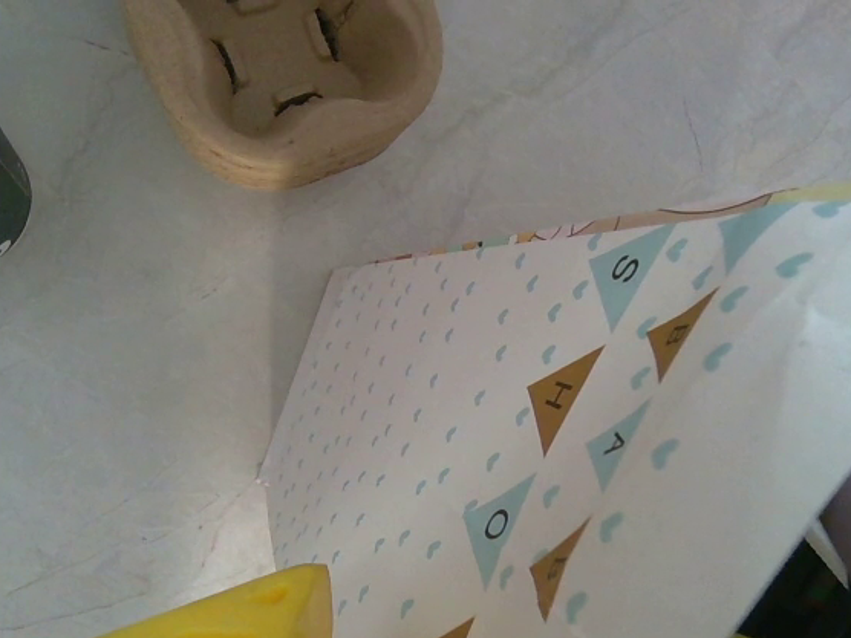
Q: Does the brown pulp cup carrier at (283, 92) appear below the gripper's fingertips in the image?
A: no
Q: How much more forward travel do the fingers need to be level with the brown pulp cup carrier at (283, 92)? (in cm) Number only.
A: 20.4
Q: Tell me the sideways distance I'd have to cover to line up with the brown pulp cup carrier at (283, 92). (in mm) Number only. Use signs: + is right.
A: -52
